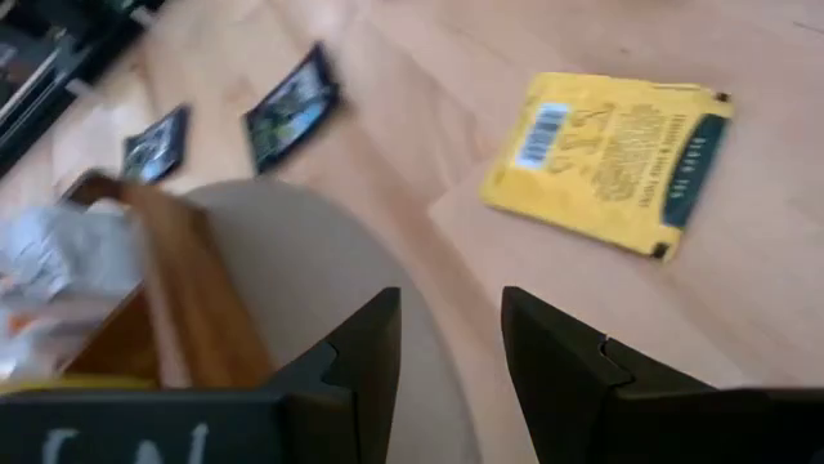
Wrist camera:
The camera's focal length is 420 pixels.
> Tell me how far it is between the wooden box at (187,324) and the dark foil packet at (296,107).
about 14.2 cm
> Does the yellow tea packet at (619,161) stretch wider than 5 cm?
yes
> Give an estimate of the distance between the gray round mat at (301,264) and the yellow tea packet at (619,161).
about 15.1 cm
